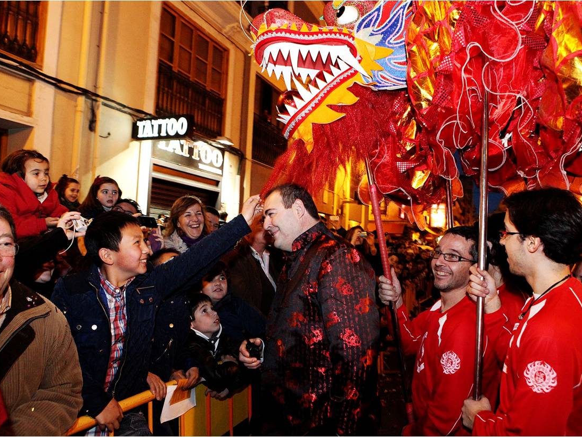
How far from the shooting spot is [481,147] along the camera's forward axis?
220 centimetres

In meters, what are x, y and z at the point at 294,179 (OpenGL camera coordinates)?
(0.02, 0.22, -2.61)

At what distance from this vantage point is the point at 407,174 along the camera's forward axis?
10.5 feet

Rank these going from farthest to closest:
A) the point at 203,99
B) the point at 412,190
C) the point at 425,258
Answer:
the point at 425,258, the point at 203,99, the point at 412,190

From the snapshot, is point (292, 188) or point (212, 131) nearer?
point (292, 188)

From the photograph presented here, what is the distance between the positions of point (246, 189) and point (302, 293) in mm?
10912

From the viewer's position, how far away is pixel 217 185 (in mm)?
12069

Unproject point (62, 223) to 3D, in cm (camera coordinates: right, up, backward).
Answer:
(-146, -3, -298)

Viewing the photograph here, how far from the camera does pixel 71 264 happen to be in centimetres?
402

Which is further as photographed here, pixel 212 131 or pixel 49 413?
pixel 212 131

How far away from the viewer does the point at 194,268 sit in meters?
2.65

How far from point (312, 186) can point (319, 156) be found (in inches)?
7.3

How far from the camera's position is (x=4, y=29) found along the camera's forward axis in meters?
6.54

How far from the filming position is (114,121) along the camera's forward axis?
8481 mm

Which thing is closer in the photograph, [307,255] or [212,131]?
[307,255]

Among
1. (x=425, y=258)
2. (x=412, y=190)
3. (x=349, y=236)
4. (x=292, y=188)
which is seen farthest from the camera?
(x=425, y=258)

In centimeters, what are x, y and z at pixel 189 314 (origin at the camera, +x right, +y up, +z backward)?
(-65, -62, -299)

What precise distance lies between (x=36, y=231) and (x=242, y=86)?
10.1 metres

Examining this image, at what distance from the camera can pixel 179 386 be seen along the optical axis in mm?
2793

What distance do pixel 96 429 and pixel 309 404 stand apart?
108cm

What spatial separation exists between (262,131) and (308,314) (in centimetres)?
1245

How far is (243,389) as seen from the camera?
328cm

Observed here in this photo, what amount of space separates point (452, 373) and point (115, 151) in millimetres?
7671
